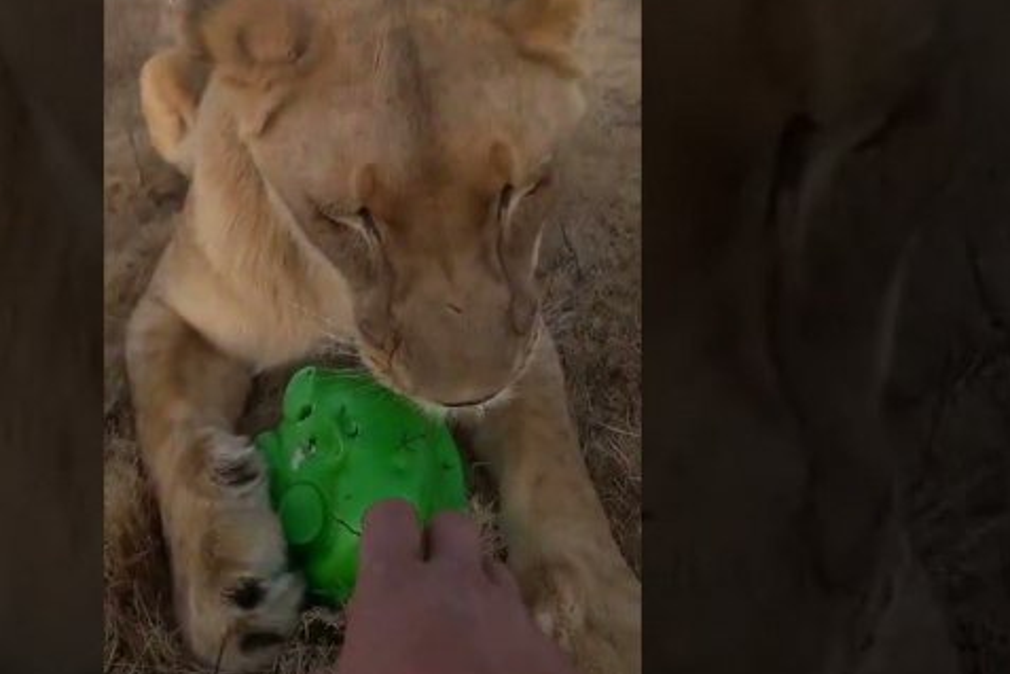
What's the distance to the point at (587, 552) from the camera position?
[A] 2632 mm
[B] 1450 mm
[B] 1450 mm
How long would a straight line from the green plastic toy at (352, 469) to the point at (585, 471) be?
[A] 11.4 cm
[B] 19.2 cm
[B] 19.2 cm
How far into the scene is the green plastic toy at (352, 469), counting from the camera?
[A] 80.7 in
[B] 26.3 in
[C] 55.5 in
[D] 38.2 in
[C] 55.5 in
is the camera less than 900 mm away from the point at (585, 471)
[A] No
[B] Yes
[A] No
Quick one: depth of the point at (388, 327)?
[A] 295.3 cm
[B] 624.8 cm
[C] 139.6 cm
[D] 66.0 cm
[C] 139.6 cm
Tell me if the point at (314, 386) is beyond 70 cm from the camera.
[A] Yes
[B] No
[A] Yes
